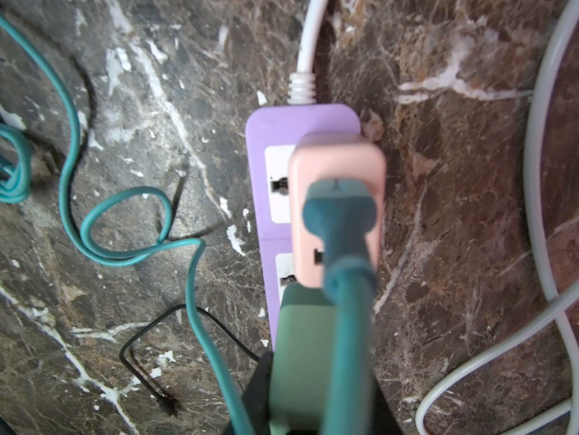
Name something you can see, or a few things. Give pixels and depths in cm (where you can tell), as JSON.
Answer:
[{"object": "green plug", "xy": [302, 331]}, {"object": "purple power strip", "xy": [265, 124], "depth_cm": 10.6}]

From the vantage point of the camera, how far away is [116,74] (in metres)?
0.128

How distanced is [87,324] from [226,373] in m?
0.178

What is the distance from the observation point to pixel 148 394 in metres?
0.072

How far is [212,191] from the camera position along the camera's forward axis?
14.7 cm

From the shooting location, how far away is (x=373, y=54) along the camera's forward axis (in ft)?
0.379

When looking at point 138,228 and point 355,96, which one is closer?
point 355,96

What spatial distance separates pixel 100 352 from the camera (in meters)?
0.204

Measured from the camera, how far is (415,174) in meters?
0.135

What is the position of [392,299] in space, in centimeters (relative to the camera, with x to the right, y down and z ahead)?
(7.5, 5.6, 16.8)

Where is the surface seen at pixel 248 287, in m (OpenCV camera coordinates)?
(-0.028, 0.046, 0.171)

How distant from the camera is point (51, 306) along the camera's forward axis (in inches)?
7.40

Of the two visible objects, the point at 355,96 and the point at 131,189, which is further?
the point at 131,189

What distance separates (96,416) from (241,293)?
0.200 metres

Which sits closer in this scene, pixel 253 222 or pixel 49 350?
pixel 253 222

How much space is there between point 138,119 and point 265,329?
0.149 meters

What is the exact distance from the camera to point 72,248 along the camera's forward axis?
0.551 ft

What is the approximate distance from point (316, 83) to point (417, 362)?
0.682ft
